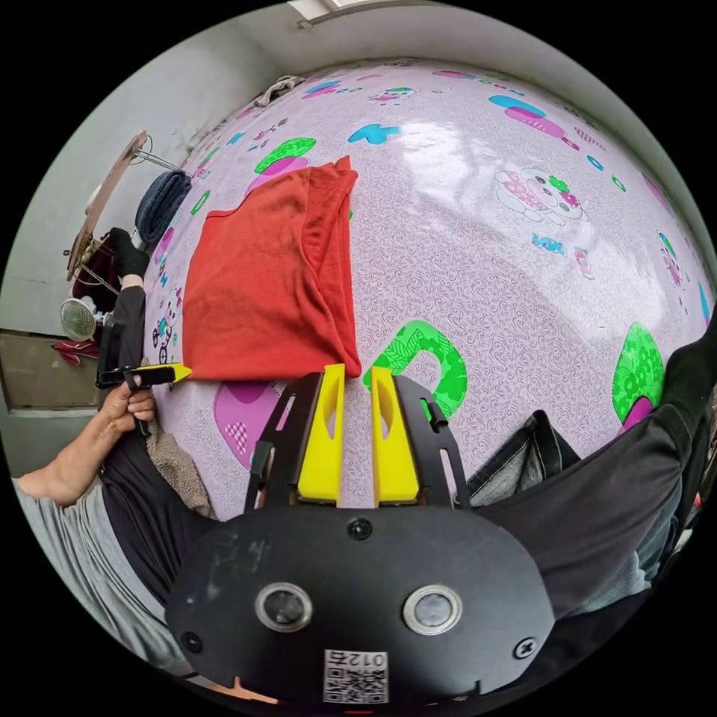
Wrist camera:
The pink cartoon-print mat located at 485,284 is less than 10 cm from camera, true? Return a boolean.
false
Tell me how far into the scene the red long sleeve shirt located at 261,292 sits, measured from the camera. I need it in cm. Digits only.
25.5
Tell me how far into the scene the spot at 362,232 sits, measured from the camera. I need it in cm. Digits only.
24.6
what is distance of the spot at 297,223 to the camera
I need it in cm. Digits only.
24.2
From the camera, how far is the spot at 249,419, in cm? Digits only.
28.5
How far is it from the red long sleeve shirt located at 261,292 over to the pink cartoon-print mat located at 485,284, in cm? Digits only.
27.8
